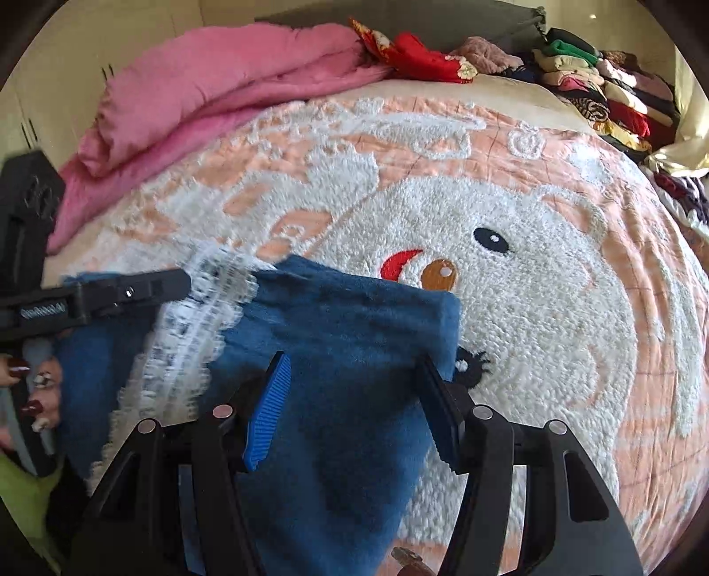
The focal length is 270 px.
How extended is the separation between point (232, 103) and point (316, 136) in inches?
12.91

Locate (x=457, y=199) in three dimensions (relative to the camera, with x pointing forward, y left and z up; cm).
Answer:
(22.1, -9.4, 8.2)

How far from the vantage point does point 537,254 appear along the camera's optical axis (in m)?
0.17

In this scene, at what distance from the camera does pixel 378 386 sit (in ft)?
0.38

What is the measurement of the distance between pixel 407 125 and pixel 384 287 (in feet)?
1.09

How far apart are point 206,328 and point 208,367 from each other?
2.2cm

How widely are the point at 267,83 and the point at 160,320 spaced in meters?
0.64

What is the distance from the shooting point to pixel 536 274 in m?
0.16

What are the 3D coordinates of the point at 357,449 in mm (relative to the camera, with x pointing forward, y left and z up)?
(101, -3, -67)

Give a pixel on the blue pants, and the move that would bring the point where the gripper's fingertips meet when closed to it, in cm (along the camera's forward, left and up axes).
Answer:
[337, 328], offset (0.3, 0.8, 1.8)

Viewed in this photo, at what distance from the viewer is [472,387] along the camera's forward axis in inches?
4.77

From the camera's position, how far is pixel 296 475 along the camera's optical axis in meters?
0.10

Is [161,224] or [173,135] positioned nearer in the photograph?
[161,224]

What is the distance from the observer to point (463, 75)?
0.66 m

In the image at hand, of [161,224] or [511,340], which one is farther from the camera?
[161,224]

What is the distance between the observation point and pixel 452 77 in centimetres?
66.5

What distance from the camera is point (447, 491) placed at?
0.10m

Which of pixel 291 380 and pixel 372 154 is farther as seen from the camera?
pixel 372 154

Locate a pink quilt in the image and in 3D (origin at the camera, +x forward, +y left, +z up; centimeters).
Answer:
(213, 93), at (38.3, 27.6, 39.5)
